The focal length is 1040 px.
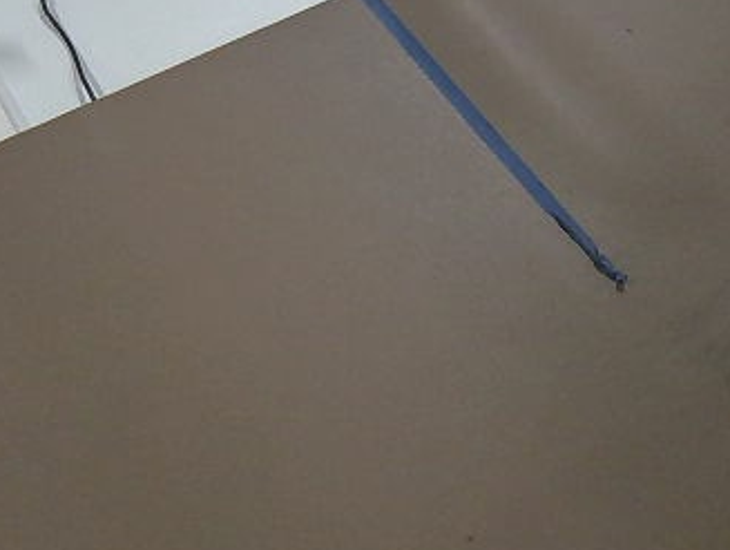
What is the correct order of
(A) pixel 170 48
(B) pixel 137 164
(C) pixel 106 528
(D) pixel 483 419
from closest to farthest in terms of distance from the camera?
1. (C) pixel 106 528
2. (D) pixel 483 419
3. (B) pixel 137 164
4. (A) pixel 170 48

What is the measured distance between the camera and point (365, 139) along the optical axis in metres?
0.588

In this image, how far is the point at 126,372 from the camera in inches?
20.10

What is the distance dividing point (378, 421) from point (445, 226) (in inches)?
4.67

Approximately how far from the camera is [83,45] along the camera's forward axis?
0.755m

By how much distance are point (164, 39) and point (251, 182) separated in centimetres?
24.2

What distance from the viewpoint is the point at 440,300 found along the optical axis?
53.8 centimetres

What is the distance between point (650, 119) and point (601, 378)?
171 mm

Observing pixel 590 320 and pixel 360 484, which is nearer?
pixel 360 484

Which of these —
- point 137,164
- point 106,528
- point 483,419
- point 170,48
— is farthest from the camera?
point 170,48

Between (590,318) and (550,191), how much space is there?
0.080 metres

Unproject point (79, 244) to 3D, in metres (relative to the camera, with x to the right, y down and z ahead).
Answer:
(-0.151, -0.016, 0.546)

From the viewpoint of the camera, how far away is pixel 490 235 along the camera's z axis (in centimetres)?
55.9

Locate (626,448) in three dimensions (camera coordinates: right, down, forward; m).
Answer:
(0.125, 0.083, 0.500)

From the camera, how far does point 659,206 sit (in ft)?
1.877

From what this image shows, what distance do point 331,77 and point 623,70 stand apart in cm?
17.4

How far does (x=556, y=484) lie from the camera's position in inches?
19.27

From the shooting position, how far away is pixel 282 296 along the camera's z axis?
1.756ft

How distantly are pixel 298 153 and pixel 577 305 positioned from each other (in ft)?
0.573

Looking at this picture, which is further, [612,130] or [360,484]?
[612,130]

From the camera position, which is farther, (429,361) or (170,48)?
(170,48)

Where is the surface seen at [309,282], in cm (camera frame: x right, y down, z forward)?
(-2.9, 0.4, 54.1)

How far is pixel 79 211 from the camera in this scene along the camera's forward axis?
0.557m
